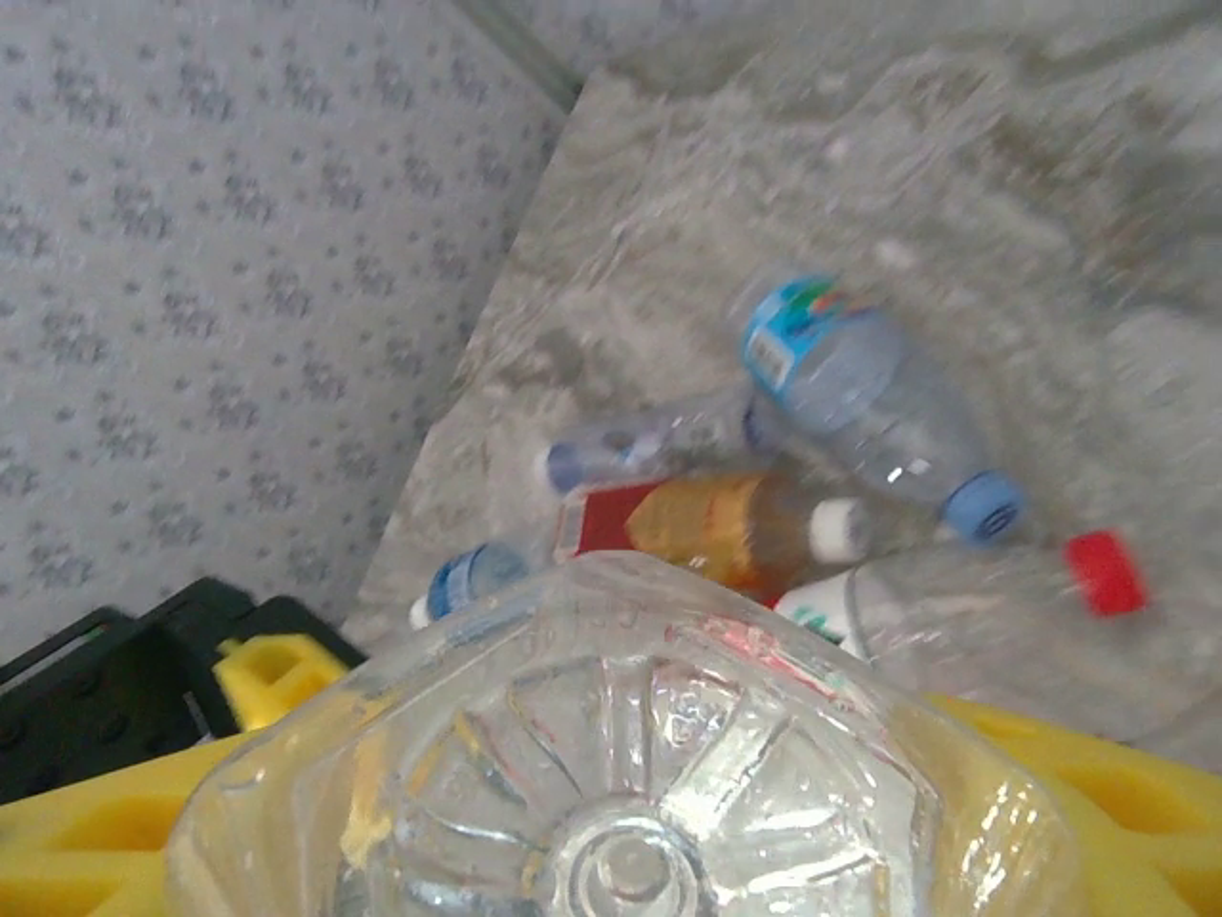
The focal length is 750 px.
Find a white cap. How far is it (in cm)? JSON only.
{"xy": [837, 533], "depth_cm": 35.5}
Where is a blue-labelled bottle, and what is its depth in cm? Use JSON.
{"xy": [846, 373], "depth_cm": 36.4}
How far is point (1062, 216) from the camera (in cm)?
38.6
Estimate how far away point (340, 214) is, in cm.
71.0
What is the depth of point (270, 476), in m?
0.705
